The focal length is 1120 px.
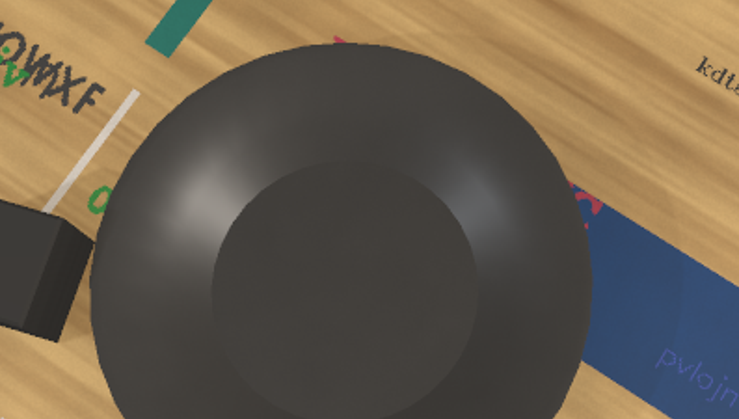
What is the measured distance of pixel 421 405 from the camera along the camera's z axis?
12.69 inches

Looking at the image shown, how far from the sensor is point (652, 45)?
1.153ft

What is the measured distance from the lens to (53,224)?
1.028ft

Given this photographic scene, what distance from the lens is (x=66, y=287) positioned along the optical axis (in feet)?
1.086

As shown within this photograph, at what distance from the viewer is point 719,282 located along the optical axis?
0.332 meters

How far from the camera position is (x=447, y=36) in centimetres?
35.6

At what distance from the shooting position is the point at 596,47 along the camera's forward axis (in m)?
0.352

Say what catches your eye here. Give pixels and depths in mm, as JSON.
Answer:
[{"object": "plate", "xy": [341, 289], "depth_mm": 333}, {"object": "cube", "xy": [4, 265], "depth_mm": 311}]
